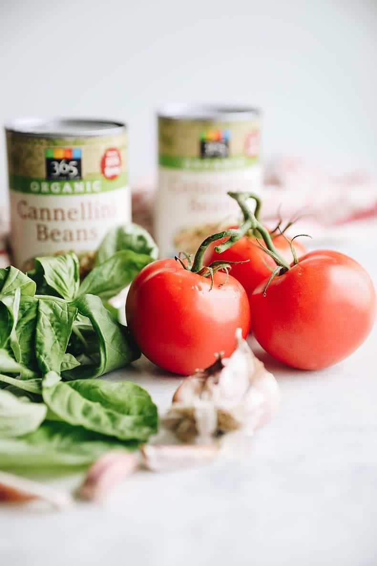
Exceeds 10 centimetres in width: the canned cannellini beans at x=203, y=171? no
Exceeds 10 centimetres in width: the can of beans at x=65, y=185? no
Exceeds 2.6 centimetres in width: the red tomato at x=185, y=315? yes
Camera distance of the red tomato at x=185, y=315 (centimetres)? Looks like 58.0 centimetres.
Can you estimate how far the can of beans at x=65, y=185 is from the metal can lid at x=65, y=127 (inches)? 2.6 inches
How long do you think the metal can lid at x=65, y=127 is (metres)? It's 0.077 metres long.
